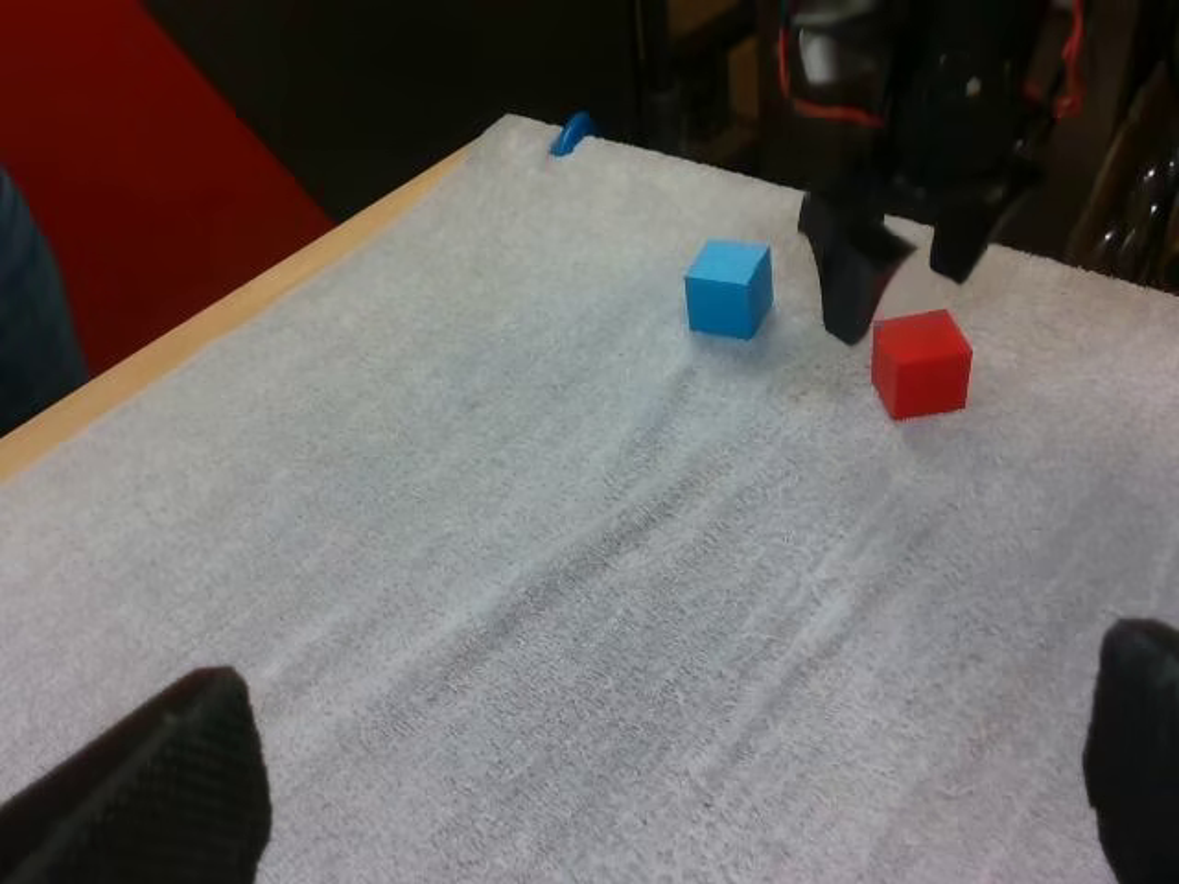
Width across the blue cube seen at (730, 286), please.
[A] 1.3 centimeters [B] 4.8 centimeters [C] 2.5 centimeters [D] 9.3 centimeters
B
